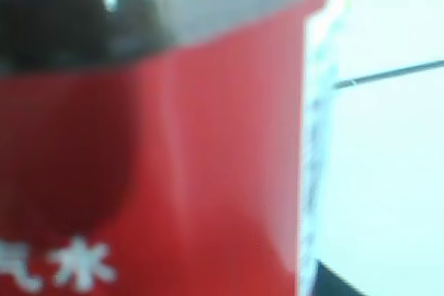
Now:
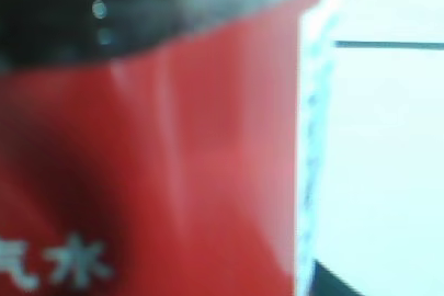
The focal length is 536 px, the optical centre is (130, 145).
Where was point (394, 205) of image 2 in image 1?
out of view
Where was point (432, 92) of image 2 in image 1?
out of view
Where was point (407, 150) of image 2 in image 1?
out of view
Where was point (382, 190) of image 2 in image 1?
out of view
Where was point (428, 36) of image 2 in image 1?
out of view
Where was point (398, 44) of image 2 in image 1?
out of view
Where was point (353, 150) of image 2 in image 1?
out of view
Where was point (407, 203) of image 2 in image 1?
out of view
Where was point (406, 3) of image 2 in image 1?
out of view
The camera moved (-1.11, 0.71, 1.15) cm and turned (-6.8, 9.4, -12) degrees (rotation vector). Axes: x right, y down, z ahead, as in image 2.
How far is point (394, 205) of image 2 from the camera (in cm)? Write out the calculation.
In image 1: out of view, so can't triangulate
Depth by eye ≈ 34.3 cm
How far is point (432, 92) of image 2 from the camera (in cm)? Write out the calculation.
In image 1: out of view, so can't triangulate
Depth by eye ≈ 31.6 cm
